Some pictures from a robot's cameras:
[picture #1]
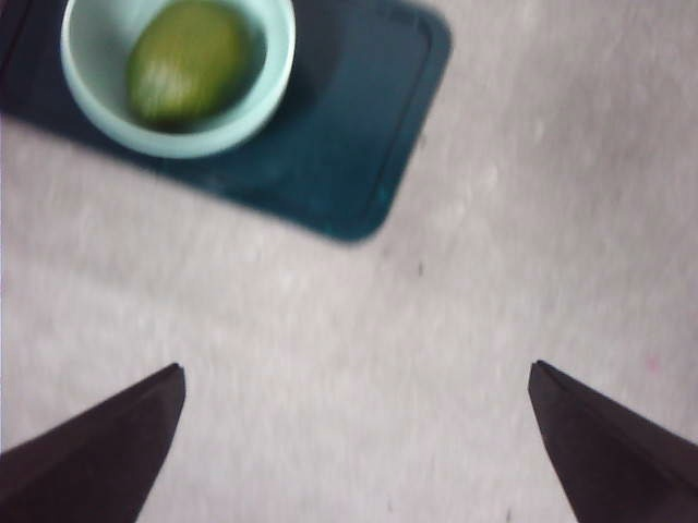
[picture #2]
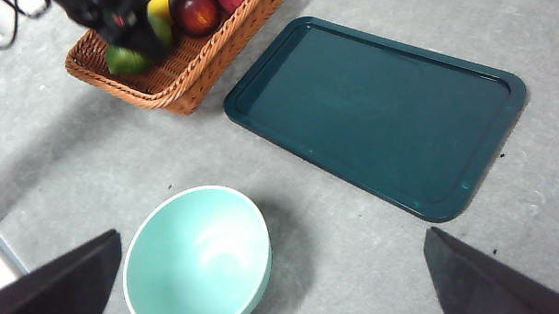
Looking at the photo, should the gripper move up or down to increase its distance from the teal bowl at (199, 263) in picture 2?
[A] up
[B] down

A

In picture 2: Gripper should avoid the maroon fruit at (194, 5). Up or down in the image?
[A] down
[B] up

A

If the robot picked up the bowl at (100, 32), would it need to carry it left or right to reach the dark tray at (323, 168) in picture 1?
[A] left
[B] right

B

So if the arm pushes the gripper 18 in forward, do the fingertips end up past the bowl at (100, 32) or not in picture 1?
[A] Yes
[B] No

A

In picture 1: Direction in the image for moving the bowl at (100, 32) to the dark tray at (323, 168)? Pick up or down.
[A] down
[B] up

A

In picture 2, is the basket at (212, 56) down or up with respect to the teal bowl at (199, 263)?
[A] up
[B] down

A

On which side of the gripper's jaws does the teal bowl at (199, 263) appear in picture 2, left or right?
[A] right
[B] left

B

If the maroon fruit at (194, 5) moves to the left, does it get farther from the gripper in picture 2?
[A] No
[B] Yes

B

